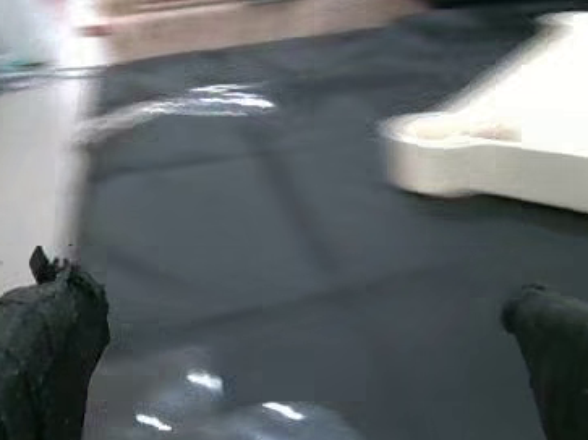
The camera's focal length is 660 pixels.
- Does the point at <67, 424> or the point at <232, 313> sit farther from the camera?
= point at <232, 313>
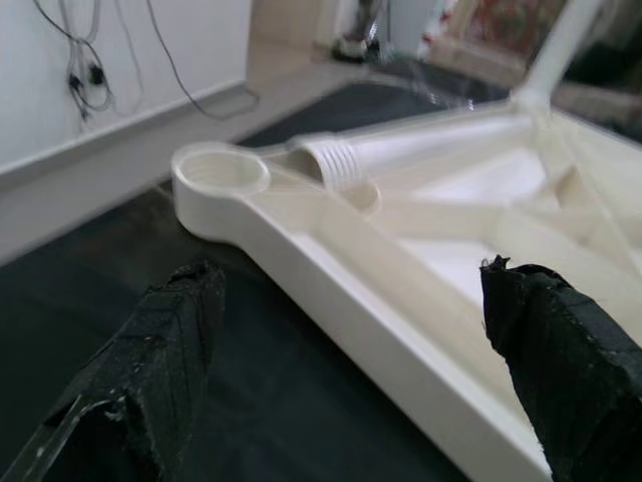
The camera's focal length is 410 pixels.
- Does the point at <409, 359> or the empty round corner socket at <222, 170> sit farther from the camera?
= empty round corner socket at <222, 170>
